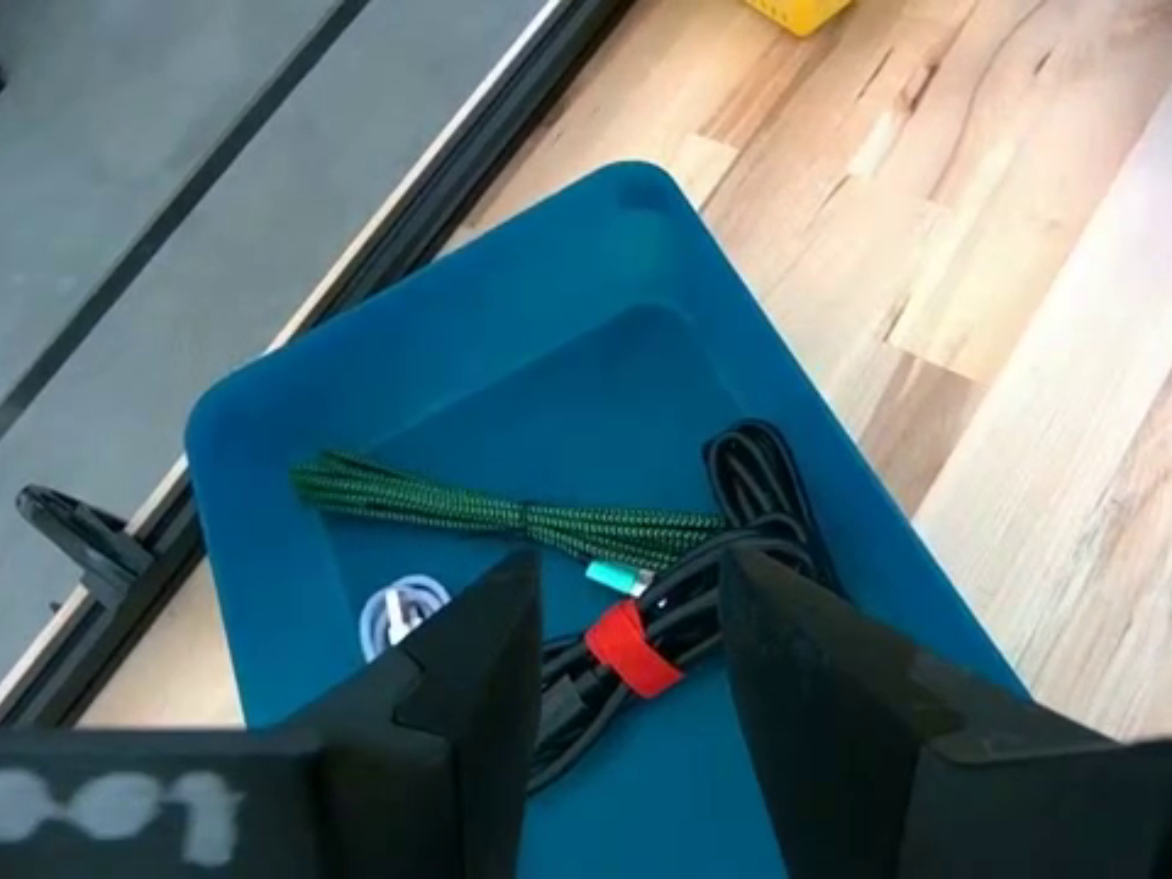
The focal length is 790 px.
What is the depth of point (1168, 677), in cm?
22.2
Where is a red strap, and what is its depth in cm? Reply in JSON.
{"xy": [614, 638], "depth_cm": 23.4}
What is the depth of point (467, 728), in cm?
6.0
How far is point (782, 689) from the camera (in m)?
0.08
